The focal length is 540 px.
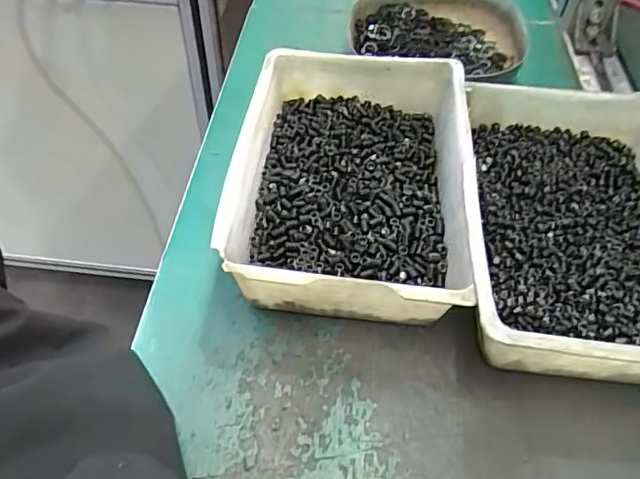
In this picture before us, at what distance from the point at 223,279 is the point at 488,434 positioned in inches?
6.66

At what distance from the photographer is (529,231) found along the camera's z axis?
1.047 ft

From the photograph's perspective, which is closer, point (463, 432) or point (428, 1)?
point (463, 432)

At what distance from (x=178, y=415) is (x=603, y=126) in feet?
1.07

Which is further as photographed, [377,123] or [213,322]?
[377,123]

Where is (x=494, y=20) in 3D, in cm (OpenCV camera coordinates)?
(15.5, -19.5, 47.6)

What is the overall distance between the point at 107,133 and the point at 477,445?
67.4 cm

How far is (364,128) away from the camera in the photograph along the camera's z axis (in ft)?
1.26

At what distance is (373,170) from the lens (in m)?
0.36

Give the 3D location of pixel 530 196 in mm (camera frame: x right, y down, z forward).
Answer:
(133, -27, 337)

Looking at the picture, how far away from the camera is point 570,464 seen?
0.850 ft

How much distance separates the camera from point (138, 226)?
34.71 inches

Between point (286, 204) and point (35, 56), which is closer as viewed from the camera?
point (286, 204)

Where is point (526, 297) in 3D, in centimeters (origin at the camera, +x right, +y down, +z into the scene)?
(11.3, 3.2, 29.3)

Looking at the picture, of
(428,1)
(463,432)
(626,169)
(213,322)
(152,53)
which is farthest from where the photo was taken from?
(152,53)

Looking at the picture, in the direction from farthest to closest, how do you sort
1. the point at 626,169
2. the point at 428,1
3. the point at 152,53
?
the point at 152,53, the point at 428,1, the point at 626,169

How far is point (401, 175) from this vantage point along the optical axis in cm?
36.6

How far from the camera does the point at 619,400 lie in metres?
0.28

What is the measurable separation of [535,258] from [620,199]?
8.7 cm

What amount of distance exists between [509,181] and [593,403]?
13.8 cm

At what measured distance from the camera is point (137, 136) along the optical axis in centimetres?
76.7

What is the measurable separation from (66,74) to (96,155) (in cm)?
12.8

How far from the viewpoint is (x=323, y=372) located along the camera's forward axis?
11.33 inches
